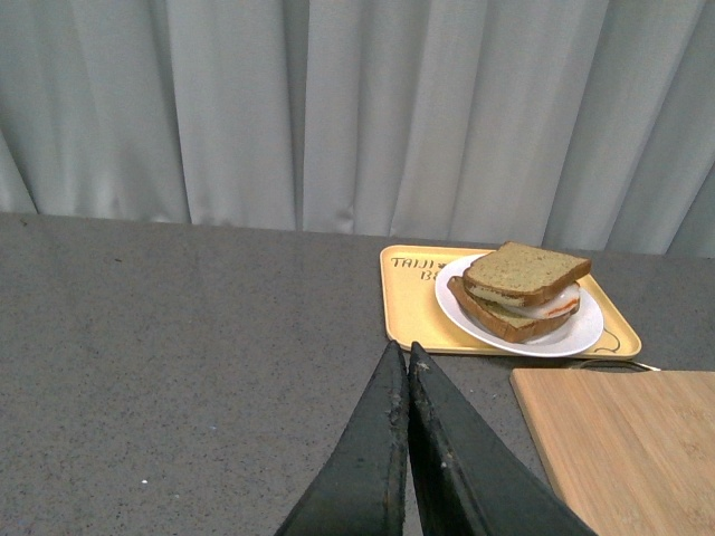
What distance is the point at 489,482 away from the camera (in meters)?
0.06

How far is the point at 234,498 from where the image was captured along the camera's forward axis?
0.35 m

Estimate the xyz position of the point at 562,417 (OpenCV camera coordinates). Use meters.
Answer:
(0.196, 0.136, 0.422)

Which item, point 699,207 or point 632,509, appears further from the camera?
point 699,207

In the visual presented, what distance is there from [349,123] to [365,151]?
1.95 inches

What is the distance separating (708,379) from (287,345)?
18.47 inches

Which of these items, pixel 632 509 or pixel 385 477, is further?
pixel 632 509

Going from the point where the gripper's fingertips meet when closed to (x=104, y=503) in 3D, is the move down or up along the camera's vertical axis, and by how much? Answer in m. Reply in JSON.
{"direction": "down", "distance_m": 0.155}

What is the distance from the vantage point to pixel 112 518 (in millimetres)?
331

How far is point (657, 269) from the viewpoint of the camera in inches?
28.19

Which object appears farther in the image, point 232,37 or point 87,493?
point 232,37

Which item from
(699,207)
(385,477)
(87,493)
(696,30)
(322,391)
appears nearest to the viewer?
(385,477)

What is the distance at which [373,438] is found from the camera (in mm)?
69

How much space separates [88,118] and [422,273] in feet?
1.77

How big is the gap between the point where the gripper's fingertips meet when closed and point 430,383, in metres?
0.02

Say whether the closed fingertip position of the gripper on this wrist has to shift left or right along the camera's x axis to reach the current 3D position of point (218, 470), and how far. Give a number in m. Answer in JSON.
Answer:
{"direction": "left", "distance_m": 0.124}

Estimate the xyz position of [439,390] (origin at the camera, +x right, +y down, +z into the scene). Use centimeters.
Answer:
(1.5, 2.1, 8.1)

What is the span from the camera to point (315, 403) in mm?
437

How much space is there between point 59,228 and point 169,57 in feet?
1.07

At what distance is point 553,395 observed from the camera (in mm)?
446

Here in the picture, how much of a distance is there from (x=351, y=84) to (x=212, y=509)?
523 millimetres

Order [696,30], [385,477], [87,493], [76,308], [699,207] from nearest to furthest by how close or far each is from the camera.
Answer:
[385,477] → [87,493] → [76,308] → [696,30] → [699,207]

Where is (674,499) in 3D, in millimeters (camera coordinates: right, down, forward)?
(257, 182, 359)

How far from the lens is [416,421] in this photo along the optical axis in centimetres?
8.2

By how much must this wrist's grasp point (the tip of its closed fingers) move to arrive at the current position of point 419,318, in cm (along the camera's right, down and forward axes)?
(6.9, 3.4, 45.8)

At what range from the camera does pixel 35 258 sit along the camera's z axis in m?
0.63

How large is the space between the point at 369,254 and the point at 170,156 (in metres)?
0.34
